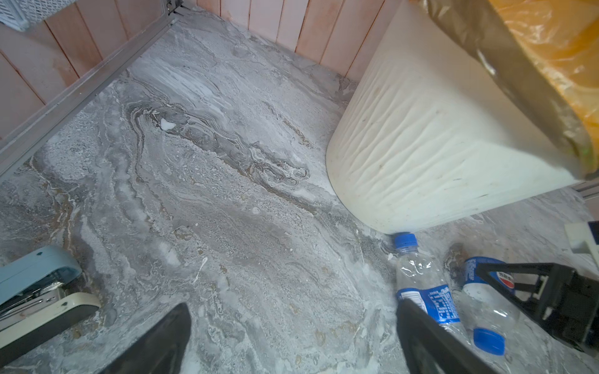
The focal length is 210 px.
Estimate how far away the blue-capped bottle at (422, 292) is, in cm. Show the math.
Actual size ≈ 7.1 cm
Opposite edges: (399, 301), (447, 284)
Apparent size = √((447 - 399)² + (301 - 284)²) = 51 px
Distance = focal length × actual size / apparent size = 210 × 7.1 / 51 = 29.2 cm
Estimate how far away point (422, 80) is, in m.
0.18
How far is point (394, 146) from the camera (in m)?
0.22
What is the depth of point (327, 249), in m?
0.30
